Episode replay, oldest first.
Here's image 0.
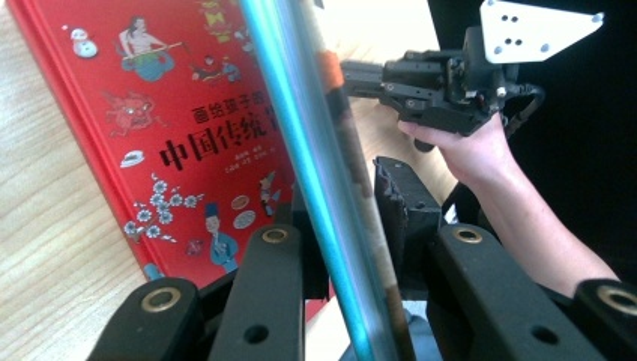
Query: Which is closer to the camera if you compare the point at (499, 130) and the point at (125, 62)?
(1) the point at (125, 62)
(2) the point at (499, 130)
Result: (1)
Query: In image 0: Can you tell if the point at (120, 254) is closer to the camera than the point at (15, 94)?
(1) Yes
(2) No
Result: (2)
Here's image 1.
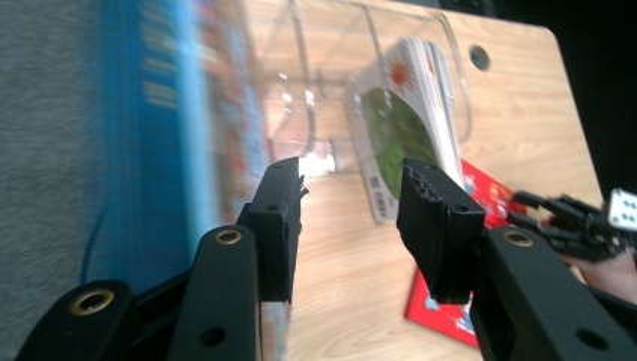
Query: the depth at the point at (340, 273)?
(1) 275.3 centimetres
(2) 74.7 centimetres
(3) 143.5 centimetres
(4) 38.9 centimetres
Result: (4)
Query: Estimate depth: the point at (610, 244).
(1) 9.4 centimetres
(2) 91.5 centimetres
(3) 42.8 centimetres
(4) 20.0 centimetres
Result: (3)
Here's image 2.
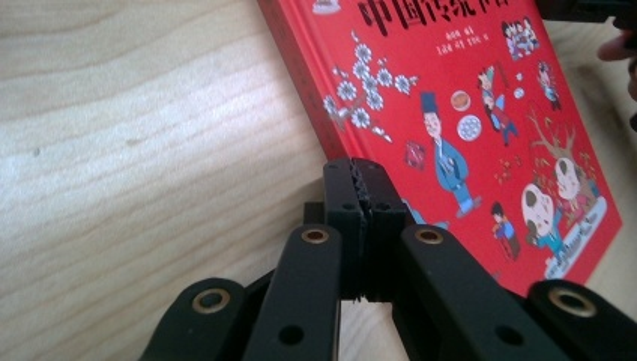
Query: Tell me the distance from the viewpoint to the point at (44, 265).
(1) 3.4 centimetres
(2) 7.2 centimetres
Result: (2)
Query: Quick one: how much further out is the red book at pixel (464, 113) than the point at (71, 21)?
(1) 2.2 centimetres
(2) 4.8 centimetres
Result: (2)
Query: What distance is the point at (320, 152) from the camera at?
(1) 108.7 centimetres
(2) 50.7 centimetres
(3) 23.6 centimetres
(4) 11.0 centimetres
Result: (4)
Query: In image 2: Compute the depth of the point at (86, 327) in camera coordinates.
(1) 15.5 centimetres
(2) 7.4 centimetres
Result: (2)
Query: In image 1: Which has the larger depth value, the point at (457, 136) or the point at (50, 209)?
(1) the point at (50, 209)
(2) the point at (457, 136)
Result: (1)
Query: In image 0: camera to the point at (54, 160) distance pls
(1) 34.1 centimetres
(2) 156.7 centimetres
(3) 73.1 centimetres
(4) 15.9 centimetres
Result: (4)
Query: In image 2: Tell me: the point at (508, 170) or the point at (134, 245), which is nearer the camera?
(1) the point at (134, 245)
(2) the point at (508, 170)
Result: (1)
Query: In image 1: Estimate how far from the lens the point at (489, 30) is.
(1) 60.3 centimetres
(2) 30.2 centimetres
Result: (1)
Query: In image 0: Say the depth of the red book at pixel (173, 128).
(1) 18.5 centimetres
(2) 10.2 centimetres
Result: (1)
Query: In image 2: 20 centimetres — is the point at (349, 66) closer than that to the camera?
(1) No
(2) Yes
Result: (2)
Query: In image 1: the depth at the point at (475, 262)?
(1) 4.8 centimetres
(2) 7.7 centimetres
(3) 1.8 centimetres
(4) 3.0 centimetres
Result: (2)
